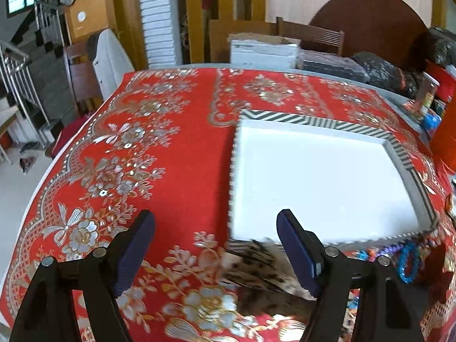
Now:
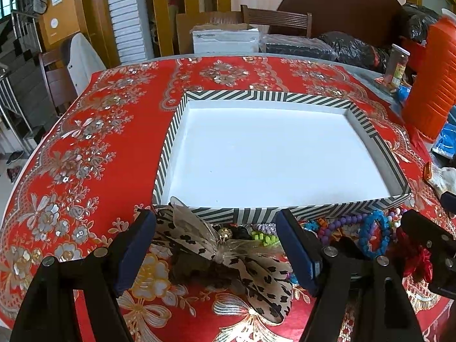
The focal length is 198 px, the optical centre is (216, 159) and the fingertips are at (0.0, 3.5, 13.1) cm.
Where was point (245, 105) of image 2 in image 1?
[296, 129]
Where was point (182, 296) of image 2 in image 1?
[250, 326]
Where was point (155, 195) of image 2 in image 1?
[230, 228]
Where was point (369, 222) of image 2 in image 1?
[405, 252]
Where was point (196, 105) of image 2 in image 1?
[249, 124]
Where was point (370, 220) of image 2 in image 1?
[406, 250]
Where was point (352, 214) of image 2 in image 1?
[393, 245]
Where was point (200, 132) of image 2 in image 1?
[255, 155]
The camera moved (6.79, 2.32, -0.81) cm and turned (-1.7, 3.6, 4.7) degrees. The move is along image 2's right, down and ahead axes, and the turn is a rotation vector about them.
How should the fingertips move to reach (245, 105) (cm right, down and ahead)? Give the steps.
Same point in image 1: (296, 129)
Lens distortion: too large to triangulate
Depth by eye ≈ 34.6 cm
Right of the camera ≈ 5.2 cm
Down from the camera ≈ -9.8 cm
Offset = (right, down, depth) - fingertips = (5.2, -9.8, 34.6) - (0.0, 3.5, 13.1) = (5.2, -13.3, 21.5) cm
If I closed now, would that point be between the fingertips? no
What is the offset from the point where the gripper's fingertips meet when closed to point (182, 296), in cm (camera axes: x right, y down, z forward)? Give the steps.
Same point in image 1: (250, 326)
Lens distortion: too large to triangulate
Depth by eye ≈ 15.1 cm
Right of the camera ≈ -3.2 cm
Down from the camera ≈ 12.8 cm
Offset = (right, down, depth) - fingertips = (-3.2, 12.8, 15.1) - (0.0, 3.5, 13.1) = (-3.2, 9.3, 2.0) cm
If I closed now, would that point be between the fingertips? no
